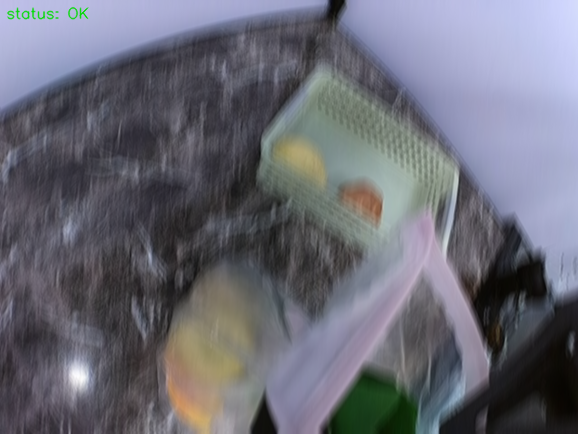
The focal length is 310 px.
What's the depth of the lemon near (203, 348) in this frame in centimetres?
The lemon near (203, 348) sits about 23 cm away.

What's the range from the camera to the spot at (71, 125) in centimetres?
38 cm, roughly.

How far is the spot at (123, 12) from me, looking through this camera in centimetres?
38 cm from the camera.

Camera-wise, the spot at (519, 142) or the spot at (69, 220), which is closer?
The spot at (69, 220), I think.

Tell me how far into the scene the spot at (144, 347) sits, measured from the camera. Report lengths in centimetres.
Roughly 32 cm.

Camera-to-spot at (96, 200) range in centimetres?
Depth: 36 cm.

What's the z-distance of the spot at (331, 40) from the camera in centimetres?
The camera is 64 cm from the spot at (331, 40).

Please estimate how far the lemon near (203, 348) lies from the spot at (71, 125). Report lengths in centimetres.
Around 38 cm, point to point.

